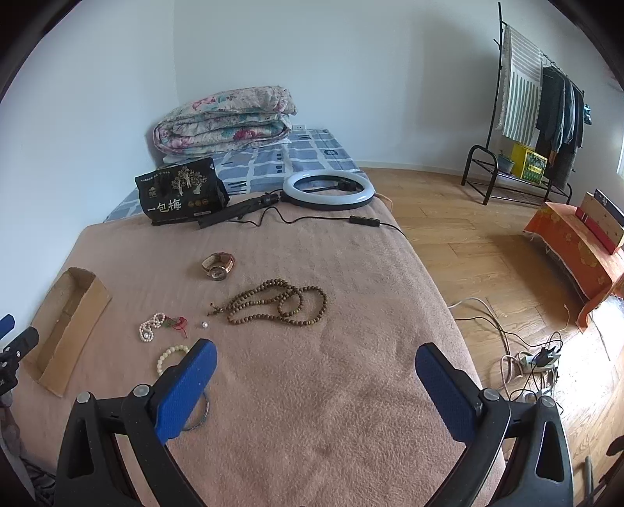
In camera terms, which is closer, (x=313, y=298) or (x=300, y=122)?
(x=313, y=298)

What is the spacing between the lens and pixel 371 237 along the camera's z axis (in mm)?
491

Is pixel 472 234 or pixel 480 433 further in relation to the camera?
pixel 472 234

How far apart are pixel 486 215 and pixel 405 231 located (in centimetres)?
72.9

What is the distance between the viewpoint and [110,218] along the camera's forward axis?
631mm

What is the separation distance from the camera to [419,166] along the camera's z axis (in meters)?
1.700

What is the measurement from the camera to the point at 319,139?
1187mm

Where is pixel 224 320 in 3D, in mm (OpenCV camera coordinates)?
(-136, 75, 342)

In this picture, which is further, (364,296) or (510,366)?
(510,366)

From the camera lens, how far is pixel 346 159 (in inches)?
36.54

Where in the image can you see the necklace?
(279, 302)

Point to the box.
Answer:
[66,316]

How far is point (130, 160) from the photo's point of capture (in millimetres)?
786

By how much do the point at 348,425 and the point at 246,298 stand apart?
0.239m

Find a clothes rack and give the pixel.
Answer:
[495,104]

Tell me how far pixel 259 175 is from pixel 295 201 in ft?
1.023

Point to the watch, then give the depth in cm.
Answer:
[218,265], 43.2 cm

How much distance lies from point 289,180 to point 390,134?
131.6cm

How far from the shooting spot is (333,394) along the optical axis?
26.2cm

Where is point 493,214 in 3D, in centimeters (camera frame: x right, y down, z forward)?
(121.7, -38.6, 126.6)

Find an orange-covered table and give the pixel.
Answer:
(577, 242)

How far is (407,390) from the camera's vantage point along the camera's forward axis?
0.259m
